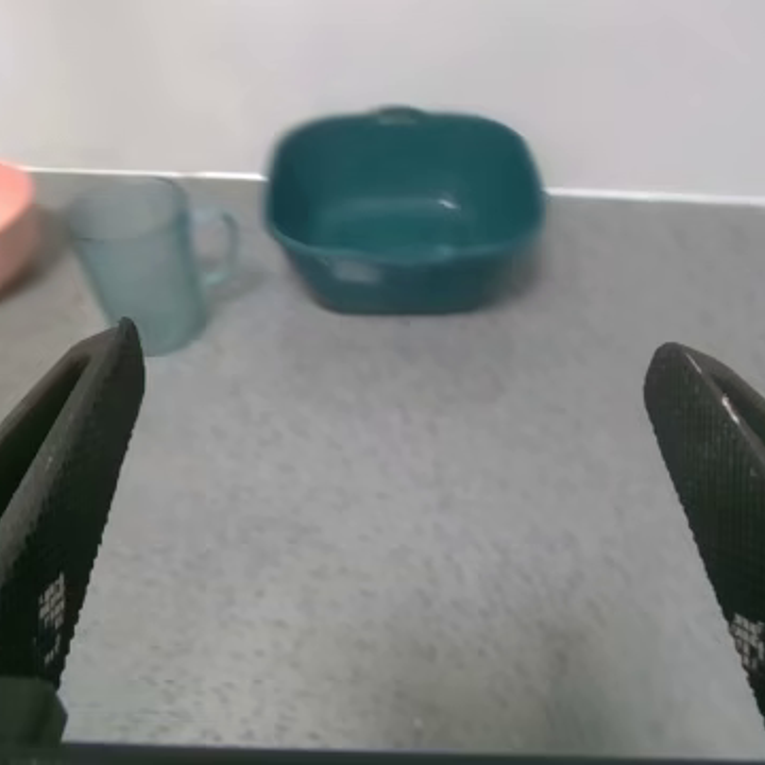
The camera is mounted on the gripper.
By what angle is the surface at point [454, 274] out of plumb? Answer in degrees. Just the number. 20
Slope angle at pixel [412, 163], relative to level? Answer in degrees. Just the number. 76
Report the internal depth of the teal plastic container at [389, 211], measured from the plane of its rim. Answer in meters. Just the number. 0.079
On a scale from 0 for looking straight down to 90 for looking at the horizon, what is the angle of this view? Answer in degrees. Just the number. 44
